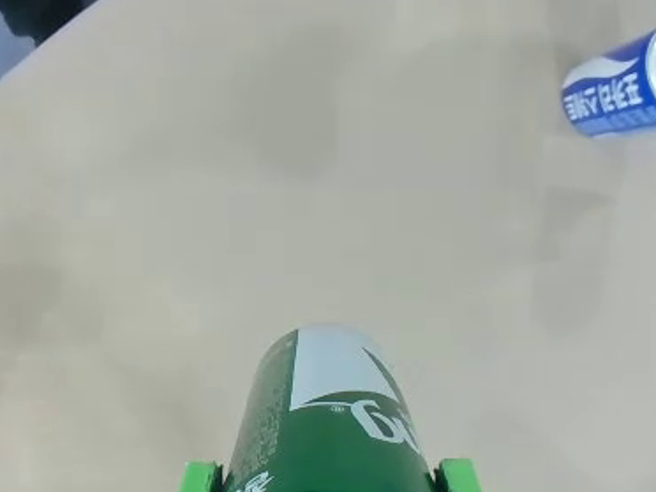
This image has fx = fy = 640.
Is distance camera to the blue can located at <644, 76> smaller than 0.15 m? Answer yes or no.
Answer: no
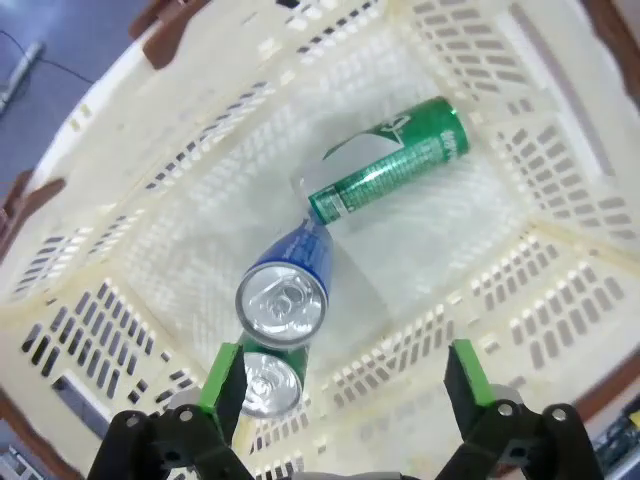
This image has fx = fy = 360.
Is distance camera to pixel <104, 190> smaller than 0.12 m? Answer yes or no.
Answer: no
